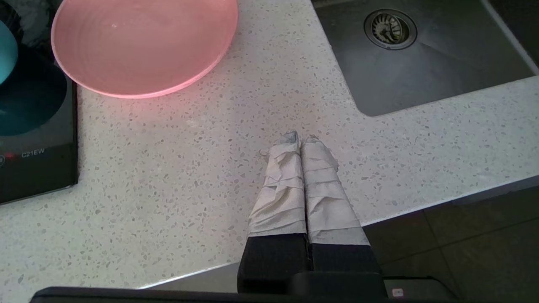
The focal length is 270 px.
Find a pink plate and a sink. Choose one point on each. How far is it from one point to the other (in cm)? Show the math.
Pink plate: at (142, 43), depth ≈ 31.2 cm
Sink: at (421, 59), depth ≈ 30.7 cm
Difference in the image plane ≈ 31.9 cm
Depth difference = 31.2 - 30.7 = 0.5 cm
Total distance = √(difference in the image plane² + depth difference²) = √(31.9² + 0.5²) = 31.9 cm
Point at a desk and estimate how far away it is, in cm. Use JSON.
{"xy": [189, 177], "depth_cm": 26.8}
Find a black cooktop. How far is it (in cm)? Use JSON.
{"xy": [37, 168], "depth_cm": 26.9}
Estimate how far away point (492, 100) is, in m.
0.283
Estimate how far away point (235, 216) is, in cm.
25.6
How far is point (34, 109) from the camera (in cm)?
29.3
